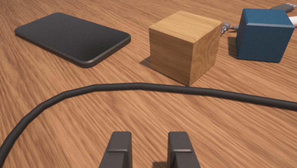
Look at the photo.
### From this vantage point, how far off is the cube located at [184, 45]?
about 15.9 cm

### Estimate how far from the lens the phone located at [74, 38] is.
about 24.6 cm

### Please identify which of the spot at pixel [291, 114] and the plug located at [285, 7] is nearest the camera.
the spot at pixel [291, 114]

### How far is the bolt located at [225, 27] from me, looking through this camera?
about 25.0 cm

### In this picture, how far from the camera is the spot at pixel [275, 115]?
about 15.2 cm

### Please tell me the depth of the spot at pixel [110, 117] as seen from the camera.
about 15.9 cm

